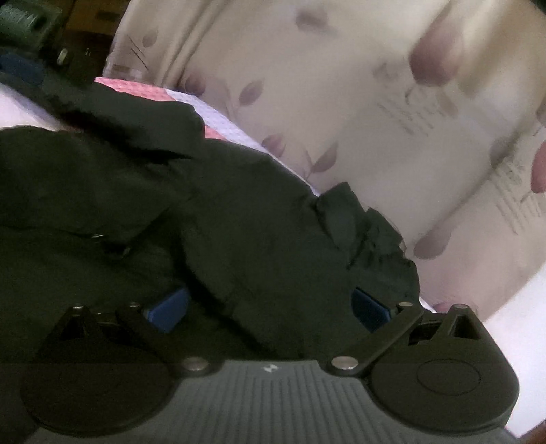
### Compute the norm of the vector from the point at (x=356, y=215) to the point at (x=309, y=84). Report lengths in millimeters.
307 mm

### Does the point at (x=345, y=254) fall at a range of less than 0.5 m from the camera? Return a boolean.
true

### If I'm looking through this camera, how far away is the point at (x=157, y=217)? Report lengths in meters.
0.170 m

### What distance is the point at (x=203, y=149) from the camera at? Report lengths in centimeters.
27.3 cm

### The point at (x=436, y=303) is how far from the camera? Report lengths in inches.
15.8 in

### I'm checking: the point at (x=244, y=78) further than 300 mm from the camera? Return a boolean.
true

